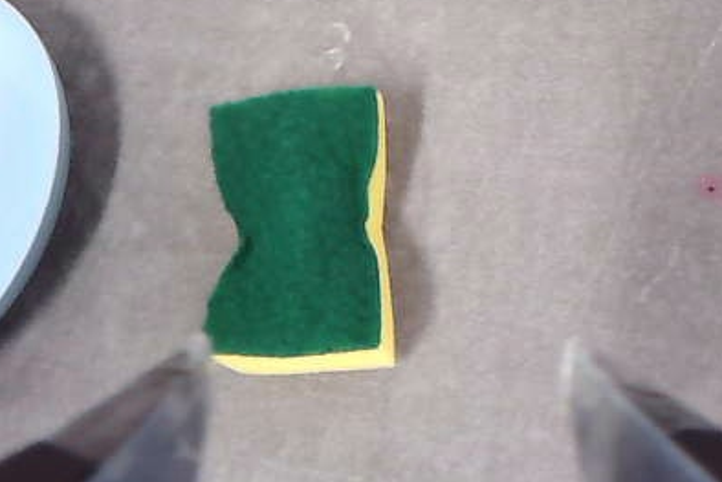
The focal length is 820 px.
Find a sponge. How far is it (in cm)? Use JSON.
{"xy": [301, 303], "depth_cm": 28.5}
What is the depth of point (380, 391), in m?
0.303
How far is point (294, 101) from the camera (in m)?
0.308
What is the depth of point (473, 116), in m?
0.325
